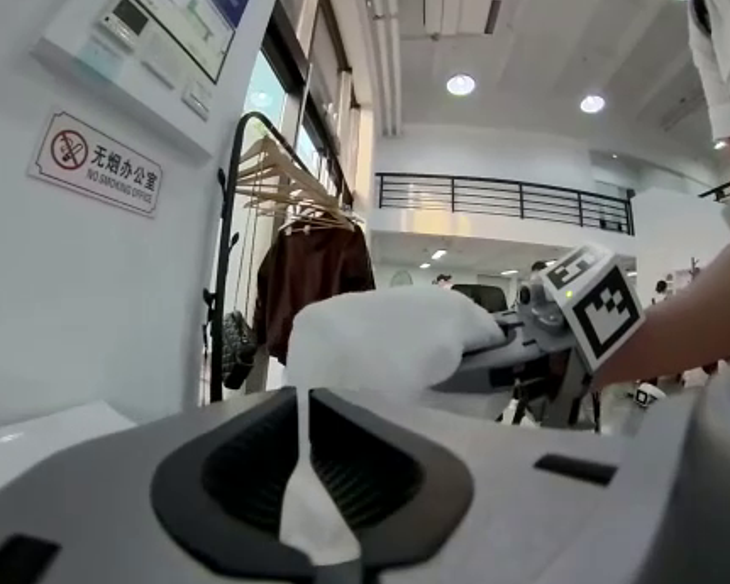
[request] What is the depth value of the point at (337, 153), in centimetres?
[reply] 266.3
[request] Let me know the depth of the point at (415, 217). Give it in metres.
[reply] 5.327
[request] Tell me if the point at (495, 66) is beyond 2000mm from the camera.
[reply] yes
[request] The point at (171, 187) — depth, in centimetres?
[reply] 40.9
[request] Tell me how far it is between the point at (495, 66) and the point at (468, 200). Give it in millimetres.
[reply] 2725
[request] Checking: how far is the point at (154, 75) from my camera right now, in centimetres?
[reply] 25.6
